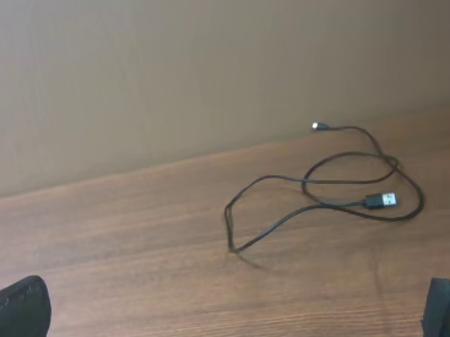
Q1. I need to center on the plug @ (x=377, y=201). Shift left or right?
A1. Right.

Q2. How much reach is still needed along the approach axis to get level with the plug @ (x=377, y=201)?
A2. 28.9 centimeters.

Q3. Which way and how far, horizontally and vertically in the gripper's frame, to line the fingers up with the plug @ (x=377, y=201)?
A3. Right by 13.8 centimeters; down by 15.1 centimeters.

